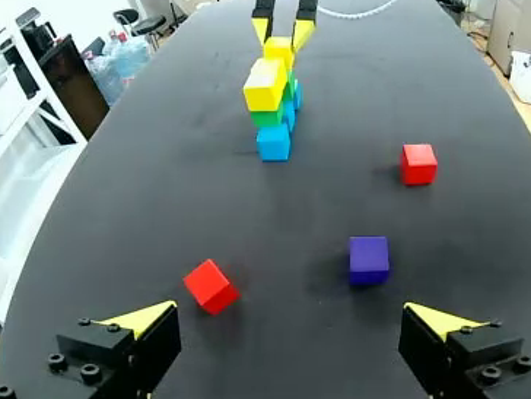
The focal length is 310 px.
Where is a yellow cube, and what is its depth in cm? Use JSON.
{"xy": [263, 89], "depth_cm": 28.9}
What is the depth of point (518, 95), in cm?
149.7
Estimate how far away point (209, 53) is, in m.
0.557
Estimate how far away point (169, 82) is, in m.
0.507
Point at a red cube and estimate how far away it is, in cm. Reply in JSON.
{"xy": [213, 291], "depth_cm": 23.2}
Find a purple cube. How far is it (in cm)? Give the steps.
Position in the image: (369, 262)
Edge pixels: (369, 237), (369, 284)
Apparent size = 284 - 237 = 47 px
True size ≈ 3.8 cm
Distance = focal length · true size / apparent size = 310 · 3.8 / 47 = 25.1 cm
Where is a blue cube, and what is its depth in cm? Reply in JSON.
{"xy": [272, 138], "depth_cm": 32.5}
